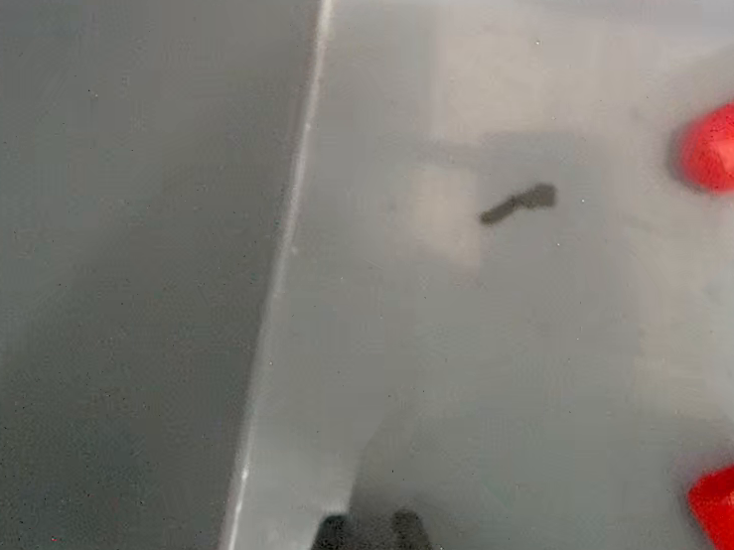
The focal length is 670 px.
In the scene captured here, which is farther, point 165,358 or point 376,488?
point 376,488

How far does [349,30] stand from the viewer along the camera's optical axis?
0.346 feet

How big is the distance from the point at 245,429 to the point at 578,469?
0.05 metres

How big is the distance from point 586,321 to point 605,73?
35 millimetres

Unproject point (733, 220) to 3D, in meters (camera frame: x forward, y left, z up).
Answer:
(0.097, -0.053, 0.008)

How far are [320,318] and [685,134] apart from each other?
0.06 m

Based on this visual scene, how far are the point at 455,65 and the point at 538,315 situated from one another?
3.9cm

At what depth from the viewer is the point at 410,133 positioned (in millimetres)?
105

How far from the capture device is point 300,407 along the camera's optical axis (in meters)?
0.11

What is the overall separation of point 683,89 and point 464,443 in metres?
0.06

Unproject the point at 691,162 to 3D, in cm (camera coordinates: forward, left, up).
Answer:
(9.5, -4.7, 1.6)

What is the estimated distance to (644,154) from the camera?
98 millimetres

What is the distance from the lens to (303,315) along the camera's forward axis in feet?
0.37

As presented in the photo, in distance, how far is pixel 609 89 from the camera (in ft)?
0.32

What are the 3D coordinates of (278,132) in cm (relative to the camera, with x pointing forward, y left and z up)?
(10.1, 1.3, 2.1)

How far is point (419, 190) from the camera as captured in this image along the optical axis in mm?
106

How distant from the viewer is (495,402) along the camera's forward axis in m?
0.11

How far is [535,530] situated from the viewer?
0.11 metres

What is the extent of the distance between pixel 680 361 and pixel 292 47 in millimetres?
72
